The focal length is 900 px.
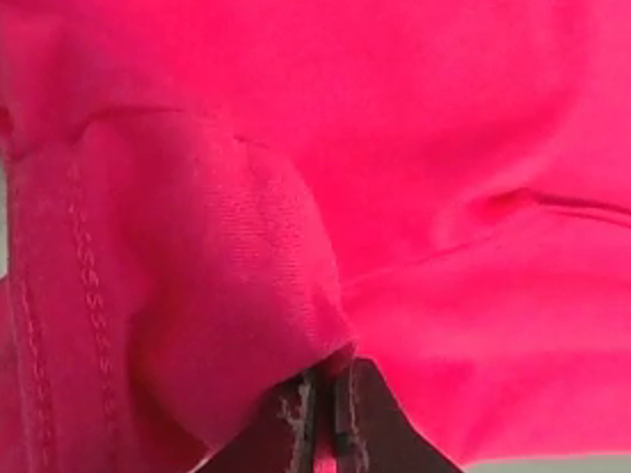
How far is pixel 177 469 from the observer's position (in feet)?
0.478

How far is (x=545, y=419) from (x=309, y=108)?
138mm

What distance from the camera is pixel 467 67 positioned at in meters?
0.246

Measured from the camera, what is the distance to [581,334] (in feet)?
0.959

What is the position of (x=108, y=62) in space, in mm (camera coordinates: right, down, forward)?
(-39, -33, 174)

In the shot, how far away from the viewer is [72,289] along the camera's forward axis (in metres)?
0.138

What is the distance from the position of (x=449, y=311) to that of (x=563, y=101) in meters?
0.071

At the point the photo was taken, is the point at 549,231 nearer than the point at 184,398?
No

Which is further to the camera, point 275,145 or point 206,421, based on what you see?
point 275,145

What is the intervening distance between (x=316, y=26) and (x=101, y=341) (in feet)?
0.377

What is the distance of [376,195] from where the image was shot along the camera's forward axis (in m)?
0.239

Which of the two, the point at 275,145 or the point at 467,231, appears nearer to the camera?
the point at 275,145

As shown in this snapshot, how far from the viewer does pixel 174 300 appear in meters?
0.135

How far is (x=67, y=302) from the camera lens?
5.43 inches

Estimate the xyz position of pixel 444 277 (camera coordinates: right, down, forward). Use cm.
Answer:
(3.7, 1.2, 25.6)

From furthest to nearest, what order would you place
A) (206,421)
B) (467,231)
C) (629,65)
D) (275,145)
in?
(629,65)
(467,231)
(275,145)
(206,421)

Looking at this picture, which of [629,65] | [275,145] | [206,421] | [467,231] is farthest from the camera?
[629,65]

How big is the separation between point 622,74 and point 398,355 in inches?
4.48

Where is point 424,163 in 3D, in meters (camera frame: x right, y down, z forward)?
(0.030, -0.020, 0.244)

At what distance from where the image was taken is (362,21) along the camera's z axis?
0.229 m

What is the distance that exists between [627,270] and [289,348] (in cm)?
19.7

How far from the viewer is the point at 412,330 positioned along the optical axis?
252mm
